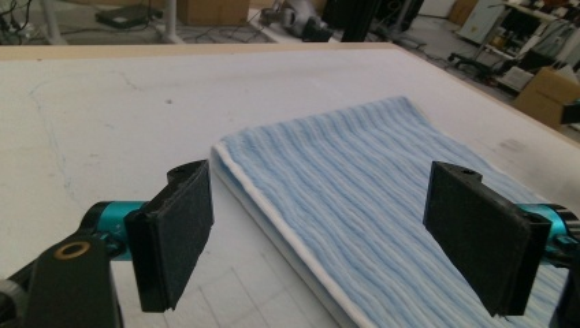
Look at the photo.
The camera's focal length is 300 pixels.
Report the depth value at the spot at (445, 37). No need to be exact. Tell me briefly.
About 383 centimeters.
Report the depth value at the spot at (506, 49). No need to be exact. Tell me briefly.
About 321 centimeters.
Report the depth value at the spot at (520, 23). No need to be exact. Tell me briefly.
About 326 centimeters.
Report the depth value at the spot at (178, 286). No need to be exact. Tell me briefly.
About 7 centimeters.
